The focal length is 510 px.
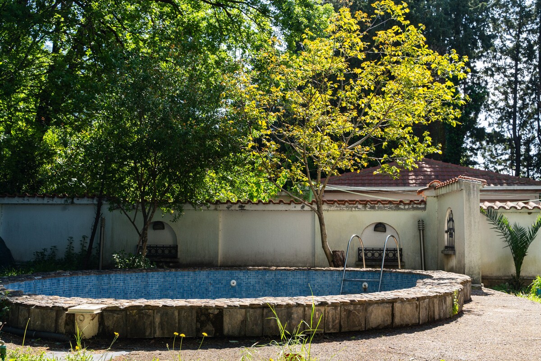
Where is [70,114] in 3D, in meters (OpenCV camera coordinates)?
(-6.29, -2.07, 16.14)

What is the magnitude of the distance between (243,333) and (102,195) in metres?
10.2

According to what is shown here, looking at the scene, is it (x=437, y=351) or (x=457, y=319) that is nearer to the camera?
(x=437, y=351)

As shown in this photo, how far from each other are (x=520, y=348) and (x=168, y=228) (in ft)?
38.7

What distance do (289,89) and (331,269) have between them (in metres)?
6.42

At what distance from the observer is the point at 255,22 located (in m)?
18.8

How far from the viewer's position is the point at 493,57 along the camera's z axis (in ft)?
121

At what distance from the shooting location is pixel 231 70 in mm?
15555

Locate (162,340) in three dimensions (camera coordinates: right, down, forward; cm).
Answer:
(-123, 181, 584)

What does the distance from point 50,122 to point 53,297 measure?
10943mm

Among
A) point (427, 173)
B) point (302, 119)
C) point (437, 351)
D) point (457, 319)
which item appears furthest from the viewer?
point (427, 173)

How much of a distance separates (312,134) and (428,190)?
3853 millimetres

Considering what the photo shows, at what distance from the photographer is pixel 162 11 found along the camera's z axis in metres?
17.9

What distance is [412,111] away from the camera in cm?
1315

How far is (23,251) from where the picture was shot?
1614 cm

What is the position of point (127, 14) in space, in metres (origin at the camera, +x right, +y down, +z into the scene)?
(-4.60, -5.32, 16.50)

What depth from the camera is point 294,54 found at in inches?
687

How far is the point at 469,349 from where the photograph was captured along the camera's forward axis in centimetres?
545

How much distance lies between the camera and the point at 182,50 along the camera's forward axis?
1429 centimetres

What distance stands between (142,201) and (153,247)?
257cm

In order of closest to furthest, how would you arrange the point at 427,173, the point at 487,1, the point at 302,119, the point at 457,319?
1. the point at 457,319
2. the point at 302,119
3. the point at 427,173
4. the point at 487,1

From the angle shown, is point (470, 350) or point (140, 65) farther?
point (140, 65)

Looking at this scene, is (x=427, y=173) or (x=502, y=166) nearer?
(x=427, y=173)
